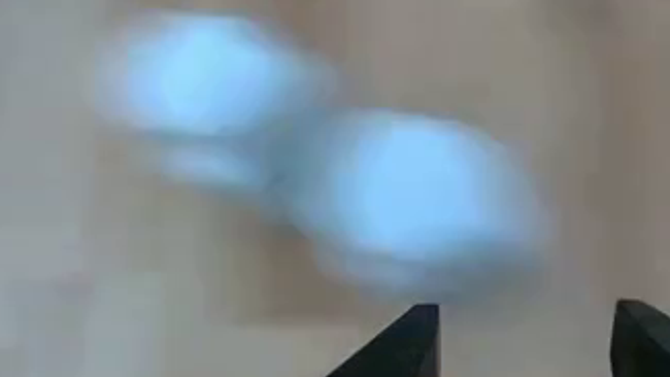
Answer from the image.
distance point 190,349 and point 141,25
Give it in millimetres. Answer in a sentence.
The segment joining point 190,349 and point 141,25 has a length of 149 millimetres.
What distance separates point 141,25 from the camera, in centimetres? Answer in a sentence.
From where the picture was taken, point 141,25 is about 32.2 centimetres away.
